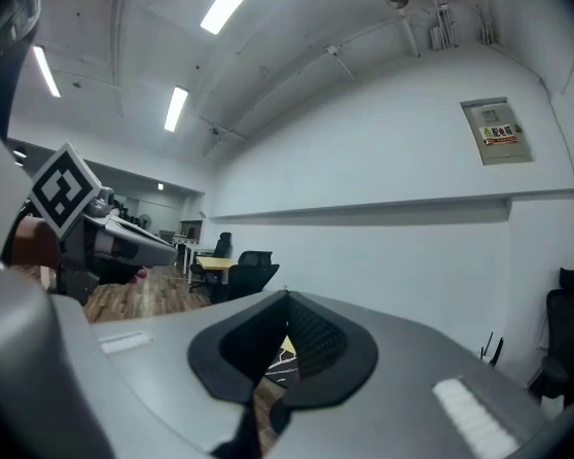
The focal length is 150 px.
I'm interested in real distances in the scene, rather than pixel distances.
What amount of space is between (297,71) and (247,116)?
3.934 ft

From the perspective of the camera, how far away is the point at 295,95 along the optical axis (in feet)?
5.537

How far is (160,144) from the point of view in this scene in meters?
2.771

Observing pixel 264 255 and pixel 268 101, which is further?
pixel 268 101

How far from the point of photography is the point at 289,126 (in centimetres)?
192.6

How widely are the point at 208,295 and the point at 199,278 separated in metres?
0.634

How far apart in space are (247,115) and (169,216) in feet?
14.996

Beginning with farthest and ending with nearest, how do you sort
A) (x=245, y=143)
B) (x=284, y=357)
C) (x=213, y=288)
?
1. (x=245, y=143)
2. (x=213, y=288)
3. (x=284, y=357)

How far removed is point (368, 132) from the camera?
110.8 centimetres

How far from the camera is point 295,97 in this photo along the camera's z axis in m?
1.727

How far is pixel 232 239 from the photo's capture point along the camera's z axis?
9.273 ft

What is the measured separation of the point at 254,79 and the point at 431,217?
8.753 feet

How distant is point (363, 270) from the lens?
117.6 centimetres

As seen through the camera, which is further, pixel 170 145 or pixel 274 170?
pixel 170 145

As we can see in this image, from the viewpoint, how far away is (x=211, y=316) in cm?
6.6

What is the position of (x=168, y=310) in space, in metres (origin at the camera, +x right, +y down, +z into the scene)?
(-1.605, 1.128, 1.714)

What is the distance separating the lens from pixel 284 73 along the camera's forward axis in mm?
1446

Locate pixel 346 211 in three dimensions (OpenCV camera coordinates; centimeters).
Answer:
(54.3, -16.0, 136.0)

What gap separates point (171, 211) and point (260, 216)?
174.15 inches

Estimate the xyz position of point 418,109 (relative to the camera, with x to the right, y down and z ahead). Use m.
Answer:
(1.052, -0.932, 0.790)

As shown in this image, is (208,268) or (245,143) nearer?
(208,268)

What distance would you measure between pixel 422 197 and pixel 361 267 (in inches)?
27.51

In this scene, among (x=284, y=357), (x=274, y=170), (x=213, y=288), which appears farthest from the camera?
(x=274, y=170)
